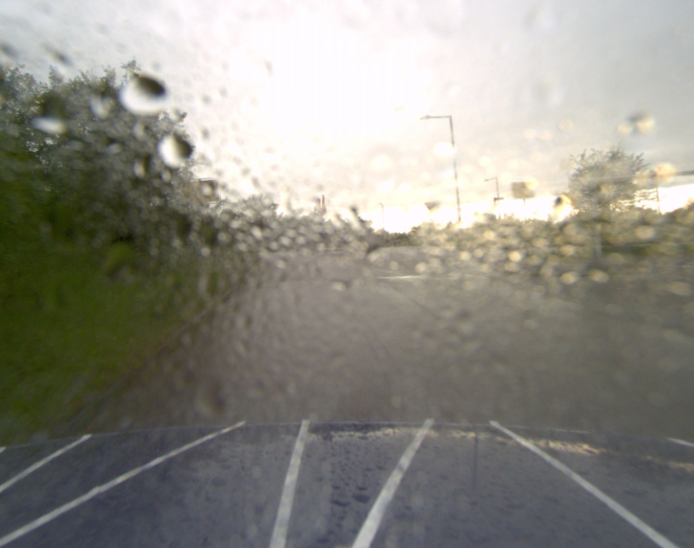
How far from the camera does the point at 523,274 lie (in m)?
11.1

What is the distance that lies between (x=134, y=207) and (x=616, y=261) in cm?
1593

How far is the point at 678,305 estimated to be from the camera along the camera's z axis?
22.9 feet

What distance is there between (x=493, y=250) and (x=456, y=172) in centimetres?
528

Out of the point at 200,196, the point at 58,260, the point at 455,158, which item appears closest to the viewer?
the point at 58,260

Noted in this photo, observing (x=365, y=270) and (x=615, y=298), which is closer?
(x=615, y=298)

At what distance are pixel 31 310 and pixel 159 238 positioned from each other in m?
5.83

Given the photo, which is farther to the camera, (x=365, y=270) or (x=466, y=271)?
(x=365, y=270)

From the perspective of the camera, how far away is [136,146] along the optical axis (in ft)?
34.3

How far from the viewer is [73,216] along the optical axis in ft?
18.0

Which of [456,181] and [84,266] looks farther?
[456,181]

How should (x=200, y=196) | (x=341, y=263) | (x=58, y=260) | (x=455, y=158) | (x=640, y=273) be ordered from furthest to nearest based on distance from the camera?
1. (x=455, y=158)
2. (x=341, y=263)
3. (x=640, y=273)
4. (x=200, y=196)
5. (x=58, y=260)

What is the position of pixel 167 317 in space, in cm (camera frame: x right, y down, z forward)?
(-285, 69, 560)

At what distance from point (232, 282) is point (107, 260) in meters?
6.51

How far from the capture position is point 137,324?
5490mm

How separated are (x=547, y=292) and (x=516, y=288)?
874 millimetres

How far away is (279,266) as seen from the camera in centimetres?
1677

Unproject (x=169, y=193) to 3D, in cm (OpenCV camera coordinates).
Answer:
(-556, -252, 1072)

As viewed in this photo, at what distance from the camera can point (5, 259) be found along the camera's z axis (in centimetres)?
283

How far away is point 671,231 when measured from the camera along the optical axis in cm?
2914

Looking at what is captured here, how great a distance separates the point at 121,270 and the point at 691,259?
1891 cm

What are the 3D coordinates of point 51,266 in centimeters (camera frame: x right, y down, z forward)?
(-477, -11, 543)

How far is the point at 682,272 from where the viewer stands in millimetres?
10485
